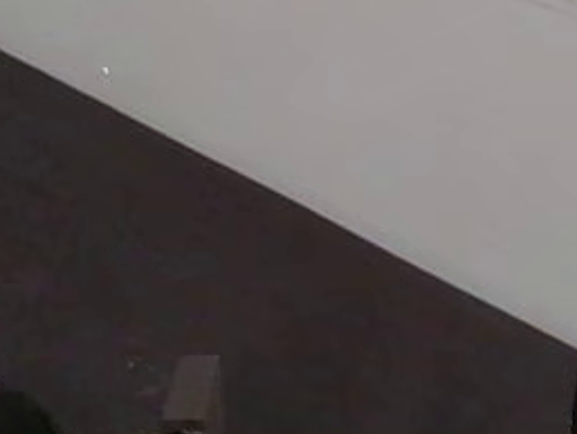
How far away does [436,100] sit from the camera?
393 mm

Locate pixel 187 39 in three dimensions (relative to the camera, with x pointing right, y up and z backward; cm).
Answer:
(-4.9, 8.7, -43.1)

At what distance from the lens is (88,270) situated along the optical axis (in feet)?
1.185

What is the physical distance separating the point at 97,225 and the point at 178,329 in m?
0.065

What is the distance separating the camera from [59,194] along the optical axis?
393mm

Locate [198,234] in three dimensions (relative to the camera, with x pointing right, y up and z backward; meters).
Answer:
(-0.039, -0.007, -0.399)

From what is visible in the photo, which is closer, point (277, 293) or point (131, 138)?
point (277, 293)

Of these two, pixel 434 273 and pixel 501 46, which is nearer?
pixel 501 46

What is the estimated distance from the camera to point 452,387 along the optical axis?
1.209 ft

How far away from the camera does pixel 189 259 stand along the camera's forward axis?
1.261ft

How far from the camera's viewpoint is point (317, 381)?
35.0 cm

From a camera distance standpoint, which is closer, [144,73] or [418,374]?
[418,374]

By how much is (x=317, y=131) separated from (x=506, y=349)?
133mm

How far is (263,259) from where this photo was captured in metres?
0.399

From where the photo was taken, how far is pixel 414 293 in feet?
1.351

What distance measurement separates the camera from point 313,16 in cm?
39.9

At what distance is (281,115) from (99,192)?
9.2 cm

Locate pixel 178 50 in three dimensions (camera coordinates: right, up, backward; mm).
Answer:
(-54, 82, -436)

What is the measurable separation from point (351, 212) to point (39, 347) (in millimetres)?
169

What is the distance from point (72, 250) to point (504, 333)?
7.64 inches

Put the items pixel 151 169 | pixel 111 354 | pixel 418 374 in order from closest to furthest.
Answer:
pixel 111 354 → pixel 418 374 → pixel 151 169

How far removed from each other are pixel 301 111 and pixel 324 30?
0.042 meters

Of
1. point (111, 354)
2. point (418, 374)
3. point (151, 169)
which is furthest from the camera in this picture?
point (151, 169)
